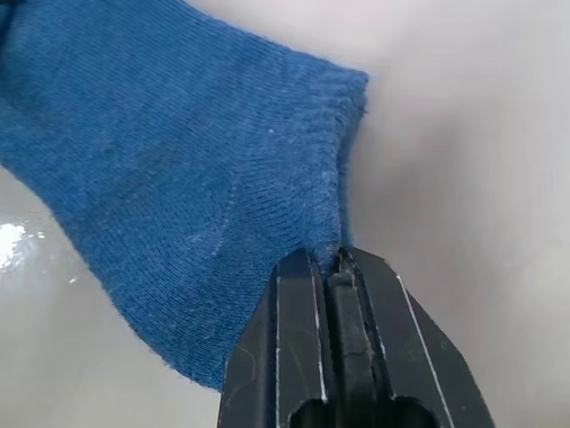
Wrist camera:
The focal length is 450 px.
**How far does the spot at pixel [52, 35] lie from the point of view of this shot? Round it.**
Around 15 cm.

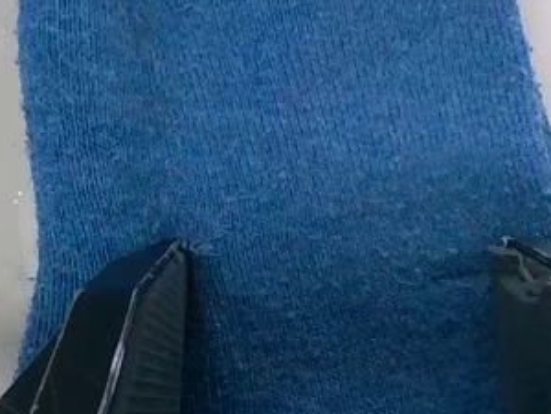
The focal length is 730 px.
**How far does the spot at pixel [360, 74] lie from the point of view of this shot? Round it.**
Around 11 cm.

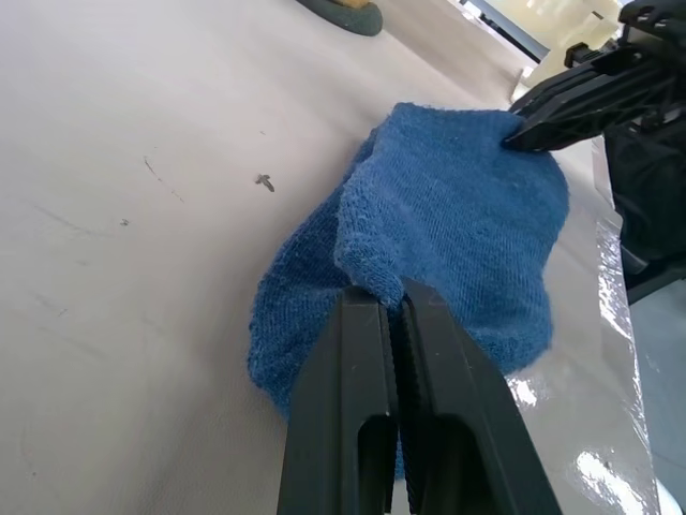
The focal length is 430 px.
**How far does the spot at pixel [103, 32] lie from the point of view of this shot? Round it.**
Around 17 cm.

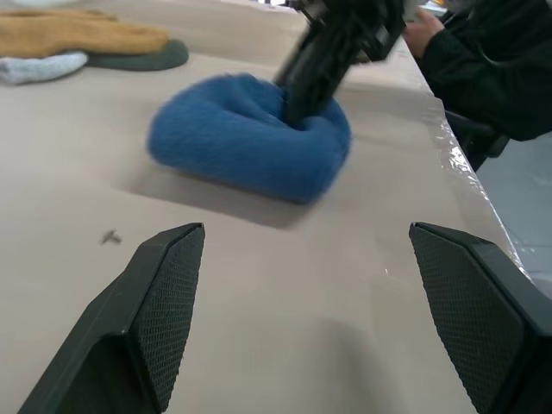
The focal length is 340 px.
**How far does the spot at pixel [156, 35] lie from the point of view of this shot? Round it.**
Around 31 cm.

